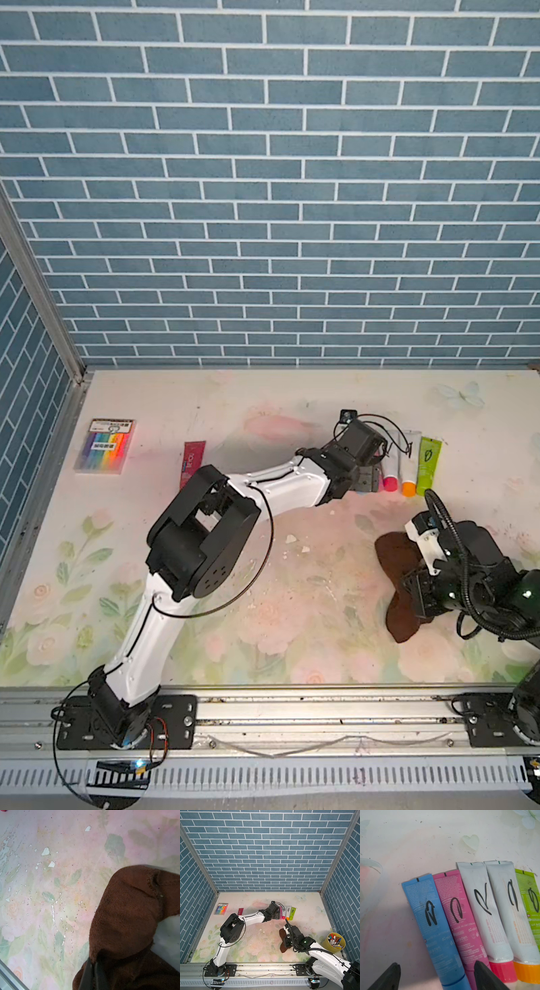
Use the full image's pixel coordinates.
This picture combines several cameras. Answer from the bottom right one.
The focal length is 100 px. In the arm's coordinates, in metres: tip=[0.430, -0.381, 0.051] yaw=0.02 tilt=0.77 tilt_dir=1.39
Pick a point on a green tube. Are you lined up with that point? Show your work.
Green tube: at (534, 911)
Going straight down, the gripper lands at: (435, 959)
Gap right in the picture ≈ 0.147 m
Gap up in the picture ≈ 0.055 m
Picture right, in the arm's axes = (cos(yaw), sin(yaw)) = (cos(0.02), sin(0.02)) = (1.000, 0.020)
Picture up, in the arm's axes = (-sin(yaw), cos(yaw)) = (-0.020, 1.000)
Move = gap right × picture right + gap up × picture up = 0.147 × (1.000, 0.020) + 0.055 × (-0.020, 1.000) = (0.146, 0.058) m
New position = tip + move = (0.430, -0.381) + (0.146, 0.058) = (0.576, -0.323) m
Distance to move = √(0.146² + 0.058²) = 0.157 m
Lined up (within 0.02 m)? 0.157 ≥ 0.02, so no
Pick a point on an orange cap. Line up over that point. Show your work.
Orange cap: at (528, 973)
Going straight down, the gripper lands at: (435, 959)
Gap right in the picture ≈ 0.109 m
Gap up in the picture ≈ -0.016 m
Picture right, in the arm's axes = (cos(yaw), sin(yaw)) = (cos(0.02), sin(0.02)) = (1.000, 0.020)
Picture up, in the arm's axes = (-sin(yaw), cos(yaw)) = (-0.020, 1.000)
Move = gap right × picture right + gap up × picture up = 0.109 × (1.000, 0.020) + (-0.016) × (-0.020, 1.000) = (0.109, -0.014) m
New position = tip + move = (0.430, -0.381) + (0.109, -0.014) = (0.539, -0.395) m
Distance to move = √(0.109² + (-0.014)²) = 0.110 m
Lined up to begin with (within 0.02 m)? 0.110 ≥ 0.02, so no
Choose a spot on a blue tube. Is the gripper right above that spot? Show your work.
Blue tube: at (431, 922)
Going straight down, the gripper lands at: (435, 959)
Gap right in the picture ≈ -0.003 m
Gap up in the picture ≈ 0.038 m
Picture right, in the arm's axes = (cos(yaw), sin(yaw)) = (cos(0.02), sin(0.02)) = (1.000, 0.020)
Picture up, in the arm's axes = (-sin(yaw), cos(yaw)) = (-0.020, 1.000)
Move = gap right × picture right + gap up × picture up = -0.003 × (1.000, 0.020) + 0.038 × (-0.020, 1.000) = (-0.004, 0.038) m
New position = tip + move = (0.430, -0.381) + (-0.004, 0.038) = (0.426, -0.343) m
Distance to move = √((-0.004)² + 0.038²) = 0.038 m
Lined up (within 0.02 m)? 0.038 ≥ 0.02, so no
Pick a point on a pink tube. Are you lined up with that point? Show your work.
Pink tube: at (458, 919)
Going straight down, the gripper lands at: (435, 959)
Gap right in the picture ≈ 0.031 m
Gap up in the picture ≈ 0.042 m
Picture right, in the arm's axes = (cos(yaw), sin(yaw)) = (cos(0.02), sin(0.02)) = (1.000, 0.020)
Picture up, in the arm's axes = (-sin(yaw), cos(yaw)) = (-0.020, 1.000)
Move = gap right × picture right + gap up × picture up = 0.031 × (1.000, 0.020) + 0.042 × (-0.020, 1.000) = (0.030, 0.043) m
New position = tip + move = (0.430, -0.381) + (0.030, 0.043) = (0.460, -0.338) m
Distance to move = √(0.030² + 0.043²) = 0.052 m
Lined up (within 0.02 m)? 0.052 ≥ 0.02, so no
